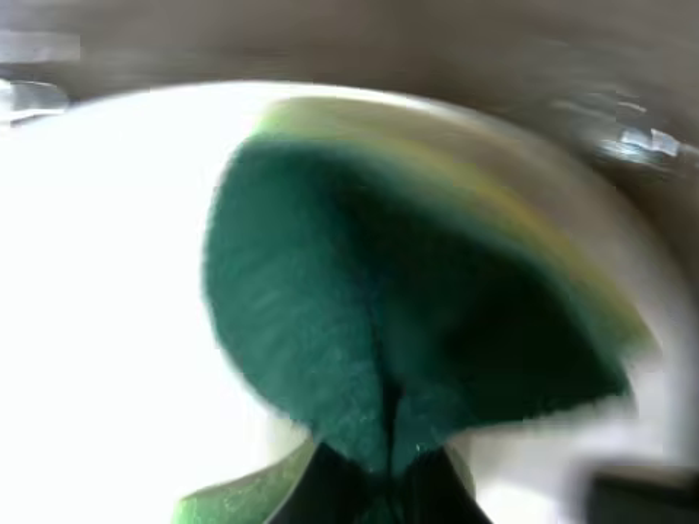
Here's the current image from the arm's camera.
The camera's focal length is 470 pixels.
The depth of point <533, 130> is 106 mm.
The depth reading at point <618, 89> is 110 mm.
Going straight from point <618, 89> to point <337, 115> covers 71 mm.
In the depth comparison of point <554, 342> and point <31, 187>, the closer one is point <31, 187>.
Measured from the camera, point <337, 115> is 95 mm away.
